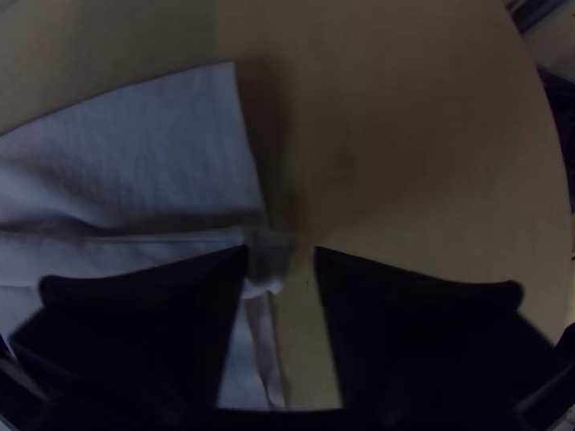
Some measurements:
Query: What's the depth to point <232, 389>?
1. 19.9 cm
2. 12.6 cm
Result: 2
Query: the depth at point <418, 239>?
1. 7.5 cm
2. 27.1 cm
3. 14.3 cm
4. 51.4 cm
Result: 3
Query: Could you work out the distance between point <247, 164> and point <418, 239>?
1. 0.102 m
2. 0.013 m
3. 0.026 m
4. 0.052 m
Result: 1
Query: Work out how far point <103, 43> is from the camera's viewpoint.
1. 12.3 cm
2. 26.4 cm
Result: 1
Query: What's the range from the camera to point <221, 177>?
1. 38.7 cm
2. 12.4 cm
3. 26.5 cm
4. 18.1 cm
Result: 2
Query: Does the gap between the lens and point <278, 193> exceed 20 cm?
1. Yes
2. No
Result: 2
